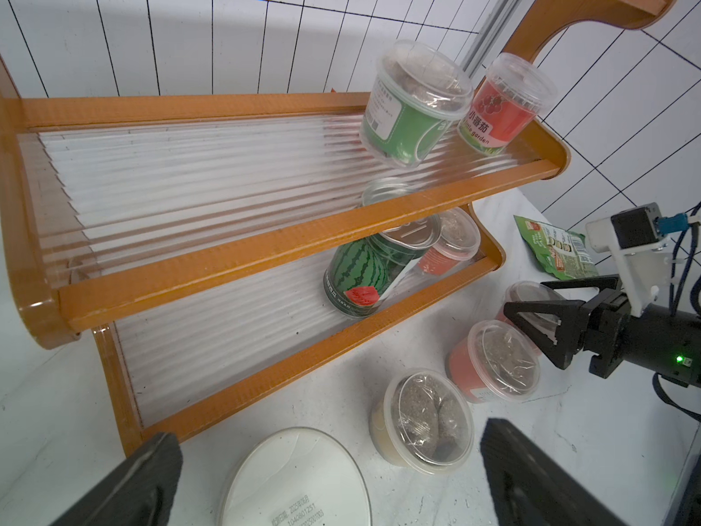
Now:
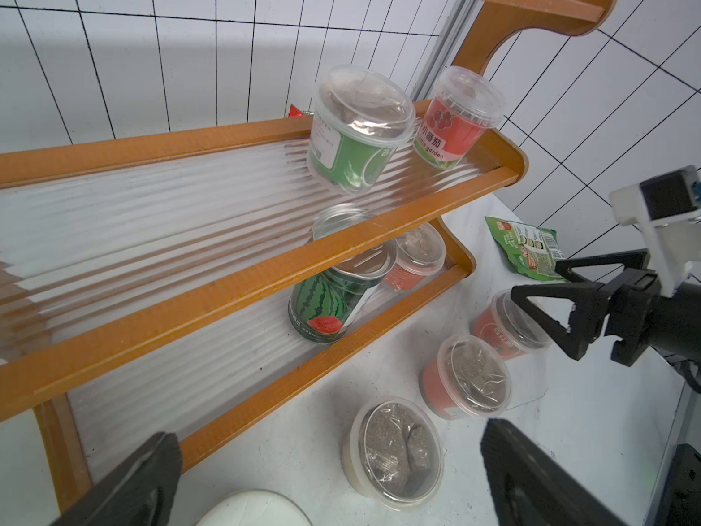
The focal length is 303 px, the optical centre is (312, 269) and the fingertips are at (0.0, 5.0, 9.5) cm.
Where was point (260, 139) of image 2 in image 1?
[316, 110]
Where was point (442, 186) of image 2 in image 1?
[484, 171]
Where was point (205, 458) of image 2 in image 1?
[245, 408]
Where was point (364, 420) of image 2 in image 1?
[398, 388]
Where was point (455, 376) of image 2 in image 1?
[485, 357]
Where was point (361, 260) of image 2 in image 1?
[406, 232]
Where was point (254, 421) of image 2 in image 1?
[290, 379]
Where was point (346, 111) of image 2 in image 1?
[408, 82]
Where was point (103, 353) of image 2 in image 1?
[180, 278]
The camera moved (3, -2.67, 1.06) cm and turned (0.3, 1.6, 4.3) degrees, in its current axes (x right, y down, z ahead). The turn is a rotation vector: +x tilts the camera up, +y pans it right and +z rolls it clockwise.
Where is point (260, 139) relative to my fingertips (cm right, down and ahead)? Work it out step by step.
In image 1: (316, 110)
Lens distortion: small
Corrected for the turn = (316, 110) rotated by (-0.3, -1.6, -4.3) degrees = (296, 112)
Shift in x = 296 − 260 = 36 px
Pixels from centre = 296 − 312 = -16 px
Depth = (focal length × move right − pixels from centre × move ahead) ÷ shift = (303 × 3 − (-16) × 1.06) ÷ 36 = (909 − (-16.96)) ÷ 36 = 925.96 ÷ 36 = 25.7 cm
Right of the camera ≈ -4.4 cm
Down from the camera ≈ -10.4 cm
Offset = (right, down, depth) − fingertips = (-4.4, -10.4, 25.7) − (0.0, 5.0, 9.5) = (-4.4, -15.4, 16.2) cm
Would closing now pinch that exact spot? no
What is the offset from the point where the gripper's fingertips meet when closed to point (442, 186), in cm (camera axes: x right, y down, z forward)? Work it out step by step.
In image 1: (484, 171)
Lens distortion: small
Corrected for the turn = (484, 171) rotated by (-0.3, -1.6, -4.3) degrees = (465, 162)
Shift in y = 162 − 186 = -24 px
Pixels from centre = 162 − 269 = -107 px
Depth = (focal length × move down − pixels from centre × move ahead) ÷ shift = (303 × (-2.67) − (-107) × 1.06) ÷ (-24) = (-809.01 − (-113.42)) ÷ (-24) = -695.59 ÷ (-24) = 29.0 cm
Right of the camera ≈ 12.5 cm
Down from the camera ≈ -7.4 cm
Offset = (right, down, depth) − fingertips = (12.5, -7.4, 29.0) − (0.0, 5.0, 9.5) = (12.5, -12.4, 19.5) cm
Would closing now pinch that exact spot? no
